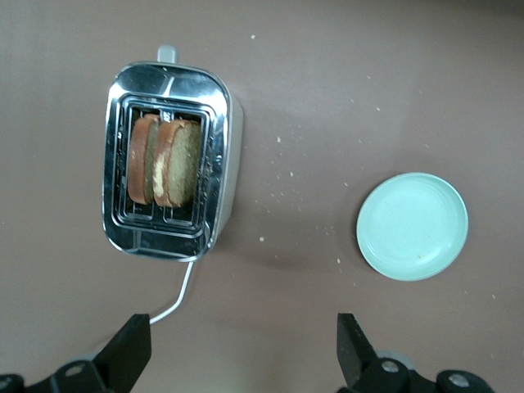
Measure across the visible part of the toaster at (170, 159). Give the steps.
Actual size ≈ 24.2 cm
Opposite edges: (161, 257), (180, 64)
Size in pixels = √((180 − 161)² + (257 − 64)²) = 194 px
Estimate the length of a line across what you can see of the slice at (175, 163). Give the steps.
Actual size ≈ 10.2 cm
Opposite edges: (172, 206), (180, 120)
Size in pixels = √((180 − 172)² + (206 − 120)²) = 86 px
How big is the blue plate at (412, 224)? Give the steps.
Actual size ≈ 19.7 cm
Opposite edges: (357, 226), (467, 226)
Size in pixels = 467 − 357 = 110 px
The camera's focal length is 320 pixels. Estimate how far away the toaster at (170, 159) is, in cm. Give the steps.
Depth = focal length × actual size / size in pixels = 320 × 24.2 / 194 = 39.9 cm
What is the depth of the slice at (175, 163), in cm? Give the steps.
Depth = focal length × actual size / size in pixels = 320 × 10.2 / 86 = 38.0 cm
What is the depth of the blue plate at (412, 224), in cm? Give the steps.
Depth = focal length × actual size / size in pixels = 320 × 19.7 / 110 = 57.3 cm
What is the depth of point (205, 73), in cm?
37.4
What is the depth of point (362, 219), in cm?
57.2
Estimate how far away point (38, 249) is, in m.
0.609
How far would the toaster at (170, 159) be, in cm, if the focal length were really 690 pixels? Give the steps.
Depth = focal length × actual size / size in pixels = 690 × 24.2 / 194 = 86.1 cm
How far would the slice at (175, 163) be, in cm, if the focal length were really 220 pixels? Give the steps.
Depth = focal length × actual size / size in pixels = 220 × 10.2 / 86 = 26.1 cm
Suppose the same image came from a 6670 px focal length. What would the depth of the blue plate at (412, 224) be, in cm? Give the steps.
Depth = focal length × actual size / size in pixels = 6670 × 19.7 / 110 = 1194.5 cm
